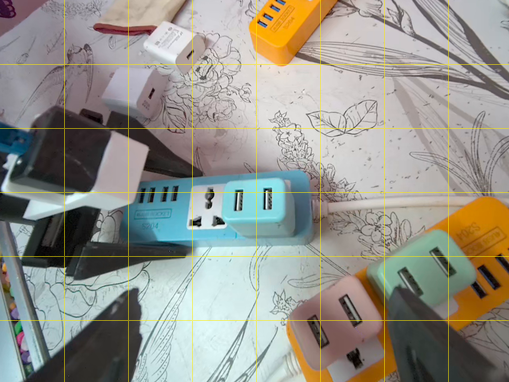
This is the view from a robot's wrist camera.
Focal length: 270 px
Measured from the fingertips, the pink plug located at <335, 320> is 5.3 cm away.
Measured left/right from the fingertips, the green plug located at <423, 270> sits 7.5 cm to the right.
